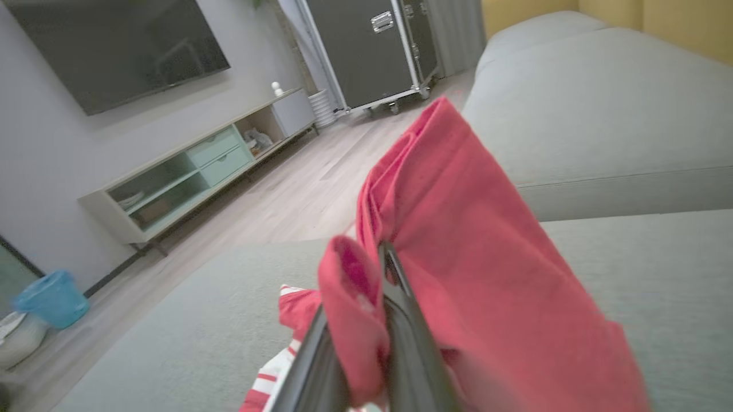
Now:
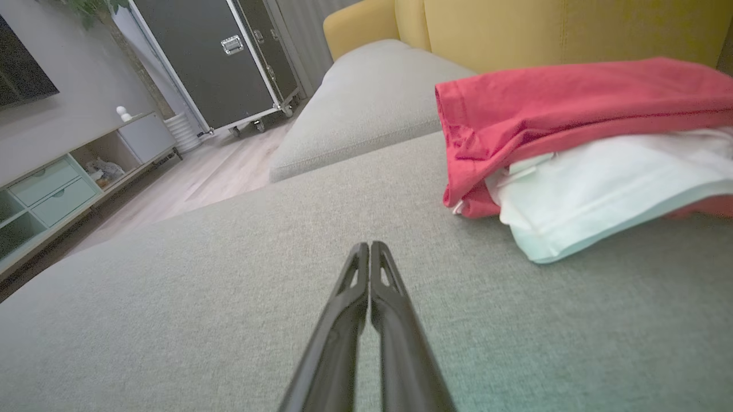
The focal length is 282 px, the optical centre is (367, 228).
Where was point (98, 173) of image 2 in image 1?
[253, 142]
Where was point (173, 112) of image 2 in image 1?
[316, 89]
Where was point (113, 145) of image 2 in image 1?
[266, 118]
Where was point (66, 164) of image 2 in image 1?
[230, 133]
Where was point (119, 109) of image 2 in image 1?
[274, 84]
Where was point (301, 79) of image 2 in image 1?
[442, 57]
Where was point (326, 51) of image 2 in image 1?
[477, 25]
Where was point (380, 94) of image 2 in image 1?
[607, 102]
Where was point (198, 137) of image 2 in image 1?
[334, 114]
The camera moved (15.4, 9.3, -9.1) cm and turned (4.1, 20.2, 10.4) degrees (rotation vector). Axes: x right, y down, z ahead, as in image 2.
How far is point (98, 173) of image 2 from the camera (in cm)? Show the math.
In image 1: (253, 142)
Lens distortion: too large to triangulate
Depth: about 208.0 cm
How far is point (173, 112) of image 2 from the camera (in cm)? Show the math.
In image 1: (316, 89)
Lens distortion: small
Without the rotation = (316, 89) rotated by (-4.1, -20.2, -10.4) degrees = (178, 116)
Parallax in x = 178 - 173 = 5 px, too small to triangulate
Depth: about 292.5 cm
